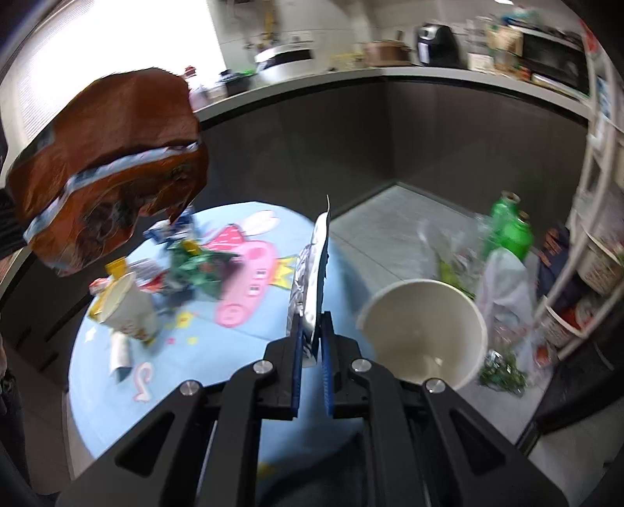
> Say which is more distant from the camera: the foil wrapper at (312, 273) or the spot at (161, 228).
The spot at (161, 228).
> Say which is more distant from the camera: the spot at (486, 272) or the spot at (357, 352).
The spot at (486, 272).
> Say which is more distant from the camera: the spot at (360, 86) or the spot at (436, 320).
The spot at (360, 86).
> How far away from the viewer does the spot at (424, 387) sit?
Roughly 64 mm.
> How far does the spot at (292, 392) lie from the point of view of this shot?
Roughly 69 mm.
